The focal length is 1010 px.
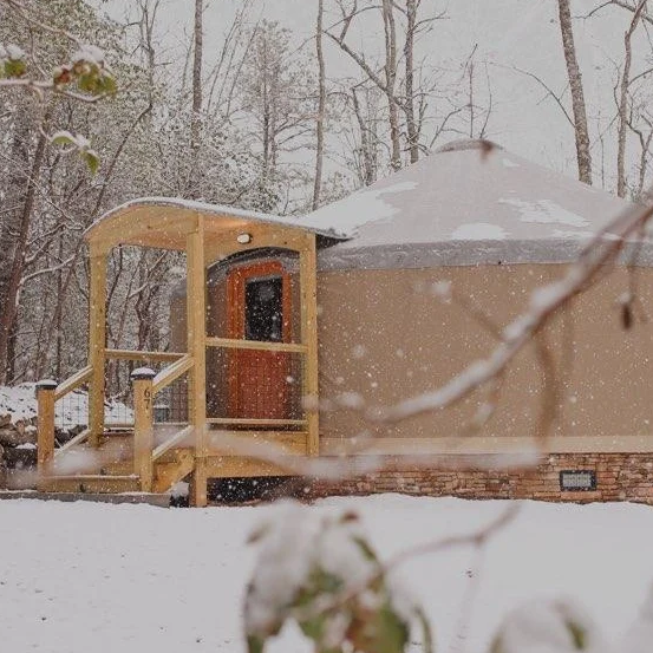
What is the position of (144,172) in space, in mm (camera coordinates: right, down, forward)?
(-2645, -2233, 14831)

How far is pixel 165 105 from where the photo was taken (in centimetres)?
1589

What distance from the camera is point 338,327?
830cm

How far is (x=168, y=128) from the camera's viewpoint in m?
15.5

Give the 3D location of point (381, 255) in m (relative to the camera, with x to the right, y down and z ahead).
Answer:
(0.45, -0.57, 8.21)

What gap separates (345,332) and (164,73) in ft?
40.5

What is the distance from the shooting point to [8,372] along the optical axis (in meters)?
17.2

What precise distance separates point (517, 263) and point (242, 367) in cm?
271

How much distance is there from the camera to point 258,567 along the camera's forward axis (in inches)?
31.3

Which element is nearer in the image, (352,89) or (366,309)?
(366,309)

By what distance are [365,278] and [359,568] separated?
749 centimetres

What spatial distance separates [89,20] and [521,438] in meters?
7.21

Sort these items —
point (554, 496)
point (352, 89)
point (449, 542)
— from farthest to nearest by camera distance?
point (352, 89), point (554, 496), point (449, 542)

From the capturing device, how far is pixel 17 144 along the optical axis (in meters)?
13.7

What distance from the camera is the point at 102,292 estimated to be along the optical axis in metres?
8.62

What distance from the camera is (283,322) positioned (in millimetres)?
8884

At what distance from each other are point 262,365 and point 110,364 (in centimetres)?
1163

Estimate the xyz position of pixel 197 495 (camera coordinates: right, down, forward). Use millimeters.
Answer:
(-966, 1268, 7610)

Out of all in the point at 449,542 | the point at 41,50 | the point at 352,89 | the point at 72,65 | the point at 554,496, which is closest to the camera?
the point at 449,542

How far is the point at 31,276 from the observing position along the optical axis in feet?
47.6

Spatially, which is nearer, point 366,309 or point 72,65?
point 72,65

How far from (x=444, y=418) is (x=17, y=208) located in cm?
810

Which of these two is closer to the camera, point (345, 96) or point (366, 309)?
point (366, 309)
